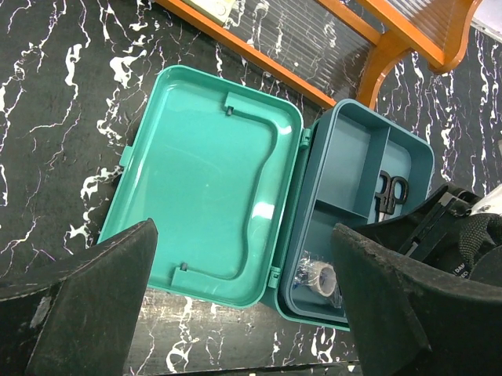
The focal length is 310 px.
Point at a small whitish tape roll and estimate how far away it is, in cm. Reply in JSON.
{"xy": [321, 272], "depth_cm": 30.8}
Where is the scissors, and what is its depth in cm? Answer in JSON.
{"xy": [387, 200], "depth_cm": 35.8}
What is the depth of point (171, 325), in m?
0.36
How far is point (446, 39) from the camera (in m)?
0.38
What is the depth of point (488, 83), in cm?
69.4
